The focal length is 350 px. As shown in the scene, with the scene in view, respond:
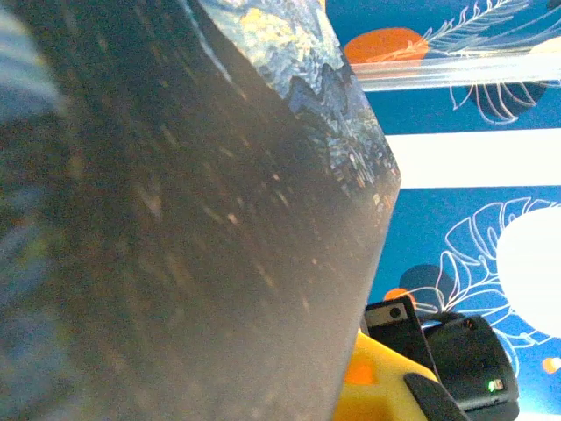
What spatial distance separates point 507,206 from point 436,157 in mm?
161

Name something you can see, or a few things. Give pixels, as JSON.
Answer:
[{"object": "painted box", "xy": [175, 220]}]

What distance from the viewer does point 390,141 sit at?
2.314 ft

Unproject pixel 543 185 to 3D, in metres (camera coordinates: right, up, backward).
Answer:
(0.505, 0.044, -0.658)

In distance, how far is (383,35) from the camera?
60.3 cm

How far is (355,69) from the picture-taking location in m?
0.70

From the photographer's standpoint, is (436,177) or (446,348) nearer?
(446,348)

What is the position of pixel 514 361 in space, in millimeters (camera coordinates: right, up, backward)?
(426, -281, -625)

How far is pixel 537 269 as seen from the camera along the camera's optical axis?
2.099 feet

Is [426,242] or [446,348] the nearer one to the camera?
[446,348]

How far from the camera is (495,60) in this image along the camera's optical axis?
666 millimetres

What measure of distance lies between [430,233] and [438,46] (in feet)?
1.15

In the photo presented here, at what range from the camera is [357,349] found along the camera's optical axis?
0.236 ft

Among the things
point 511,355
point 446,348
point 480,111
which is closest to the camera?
point 446,348

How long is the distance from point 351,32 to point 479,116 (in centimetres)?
31.6

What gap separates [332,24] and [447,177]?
1.195ft

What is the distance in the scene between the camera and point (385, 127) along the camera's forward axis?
710 millimetres

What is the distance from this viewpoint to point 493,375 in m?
0.22
